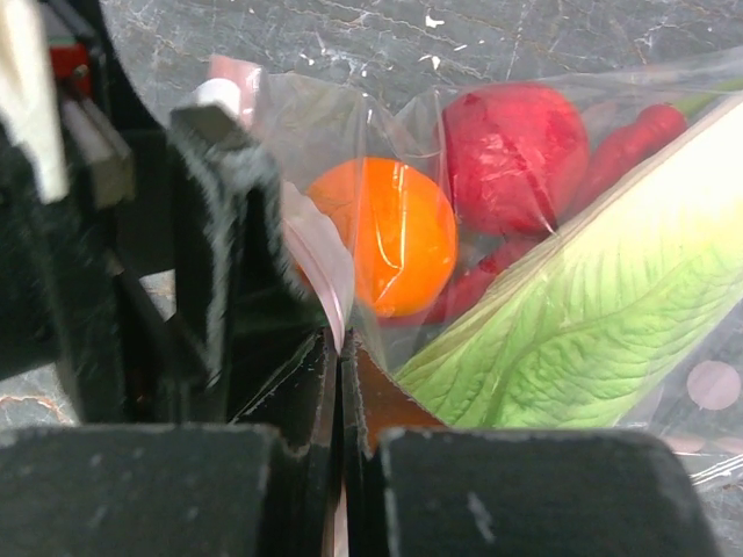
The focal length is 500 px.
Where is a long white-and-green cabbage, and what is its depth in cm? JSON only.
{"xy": [589, 319], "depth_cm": 21.8}
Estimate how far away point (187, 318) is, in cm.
10.8
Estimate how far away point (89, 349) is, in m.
0.102
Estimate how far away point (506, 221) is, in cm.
25.2
